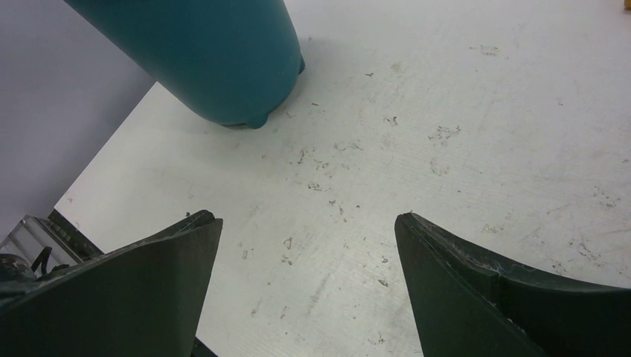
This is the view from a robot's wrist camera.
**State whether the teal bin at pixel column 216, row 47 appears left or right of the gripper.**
The teal bin at pixel column 216, row 47 lies to the gripper's left.

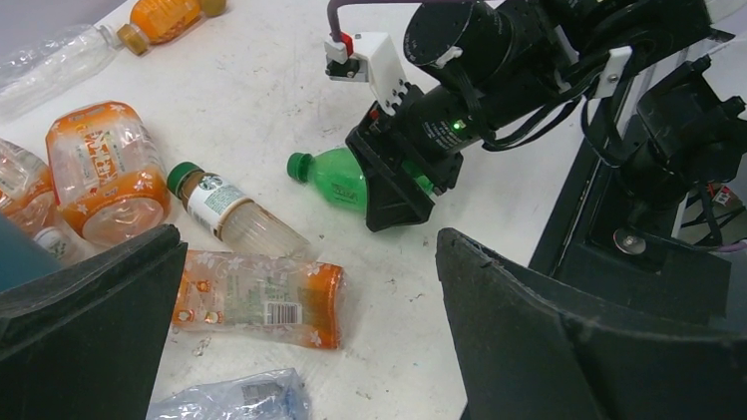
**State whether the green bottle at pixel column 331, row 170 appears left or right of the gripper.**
The green bottle at pixel column 331, row 170 lies to the gripper's right.

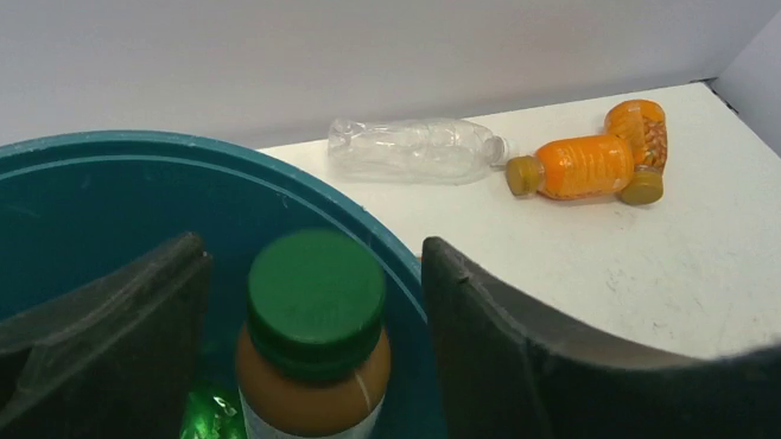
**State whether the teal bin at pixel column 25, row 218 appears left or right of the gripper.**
The teal bin at pixel column 25, row 218 lies to the gripper's left.

